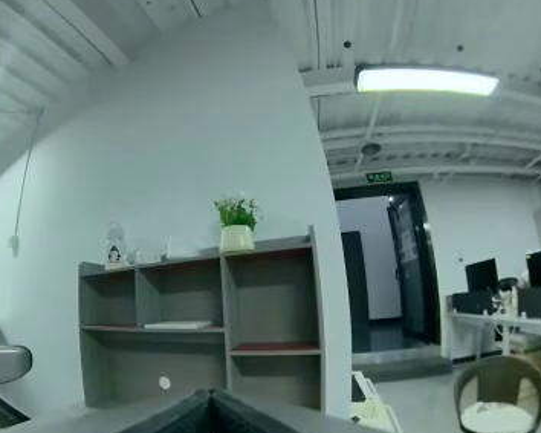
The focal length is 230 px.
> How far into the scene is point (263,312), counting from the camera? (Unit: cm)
About 66.8 centimetres.
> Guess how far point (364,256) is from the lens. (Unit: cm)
About 389.7 centimetres.
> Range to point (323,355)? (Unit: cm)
About 51.0 centimetres.
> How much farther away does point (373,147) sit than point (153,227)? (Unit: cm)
About 162.5 centimetres.
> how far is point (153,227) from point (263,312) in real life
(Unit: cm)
About 52.9 centimetres.
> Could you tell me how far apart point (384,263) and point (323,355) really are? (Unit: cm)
About 377.6 centimetres.
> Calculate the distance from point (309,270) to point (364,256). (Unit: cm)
About 355.2 centimetres.
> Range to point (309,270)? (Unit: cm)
About 69.6 centimetres.
